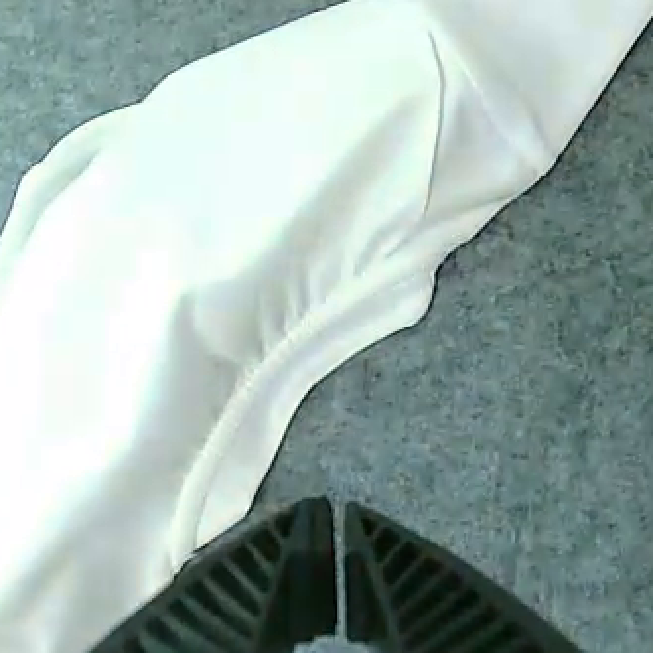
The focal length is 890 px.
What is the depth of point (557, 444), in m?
0.30
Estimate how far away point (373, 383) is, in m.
0.32
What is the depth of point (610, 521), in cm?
29.5
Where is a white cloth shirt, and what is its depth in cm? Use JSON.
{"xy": [233, 231], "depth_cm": 28.1}
